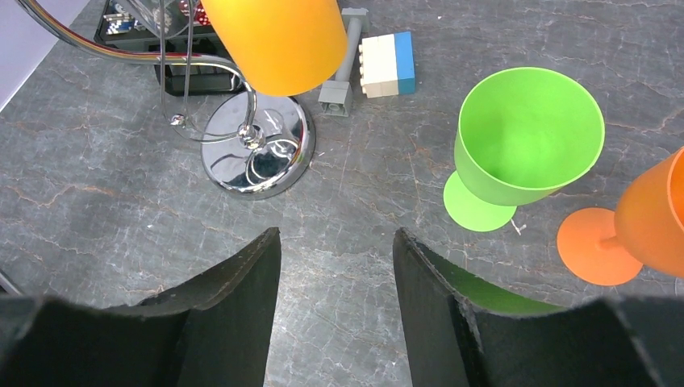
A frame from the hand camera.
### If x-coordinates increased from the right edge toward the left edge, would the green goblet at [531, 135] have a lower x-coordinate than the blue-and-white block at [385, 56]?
Yes

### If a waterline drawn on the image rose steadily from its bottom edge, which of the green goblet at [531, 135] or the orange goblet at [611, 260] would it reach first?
The orange goblet

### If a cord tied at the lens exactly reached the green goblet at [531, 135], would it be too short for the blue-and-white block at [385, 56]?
Yes

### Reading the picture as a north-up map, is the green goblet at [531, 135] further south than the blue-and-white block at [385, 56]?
Yes

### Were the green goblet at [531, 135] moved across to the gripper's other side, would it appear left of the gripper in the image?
Yes

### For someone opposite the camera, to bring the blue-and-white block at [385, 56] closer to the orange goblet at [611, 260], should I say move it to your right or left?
Left

